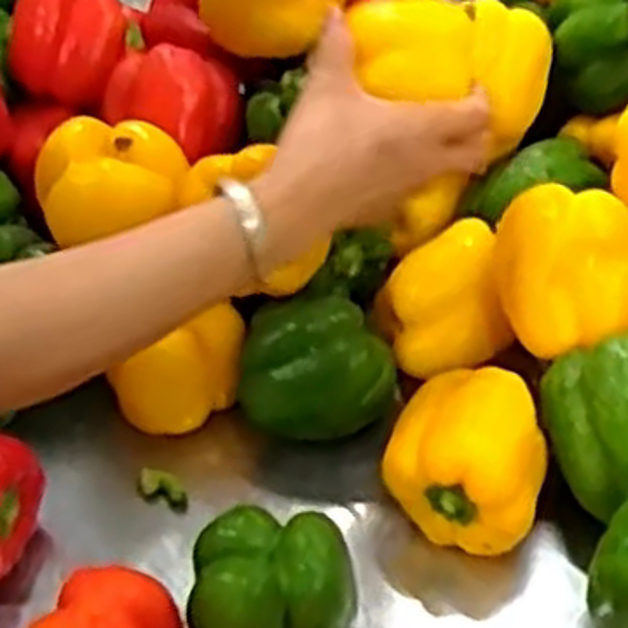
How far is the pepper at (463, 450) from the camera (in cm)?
69.9
